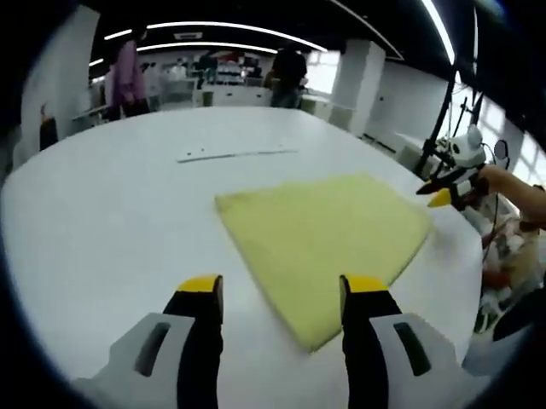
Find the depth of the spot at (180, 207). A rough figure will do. ~223 millimeters
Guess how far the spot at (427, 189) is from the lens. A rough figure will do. ~288 millimeters
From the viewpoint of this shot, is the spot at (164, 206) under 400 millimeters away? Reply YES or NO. YES
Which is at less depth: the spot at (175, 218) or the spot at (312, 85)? the spot at (175, 218)
